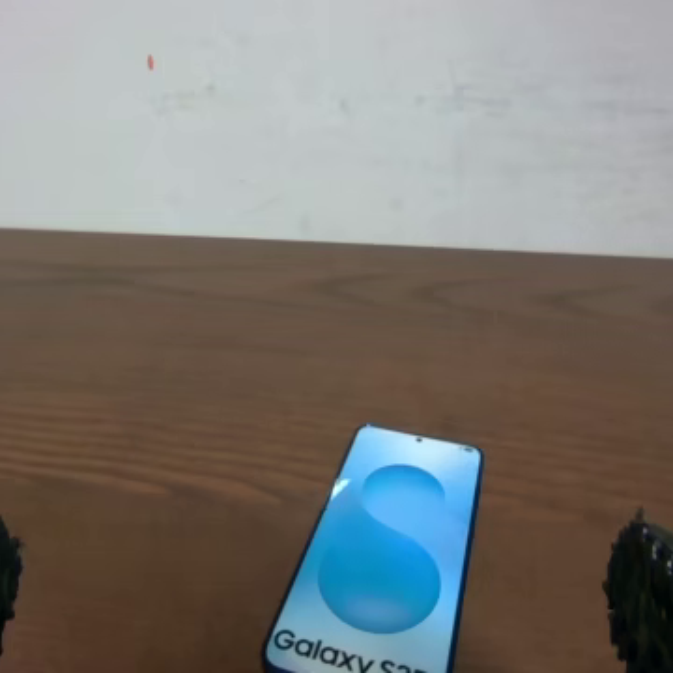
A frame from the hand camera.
Prompt: Moving forward 5.9 centimetres along where it's aimed, does the hand stay short of the phone located at (365,619)?
A. No
B. Yes
Response: B.

Prompt: What's the planar correction from the current tool axis to the phone located at (365,619)?
A. left: 2 centimetres, then up: 15 centimetres
B. right: 2 centimetres, then up: 15 centimetres
C. right: 2 centimetres, then down: 15 centimetres
D. left: 2 centimetres, then down: 15 centimetres
Response: C.

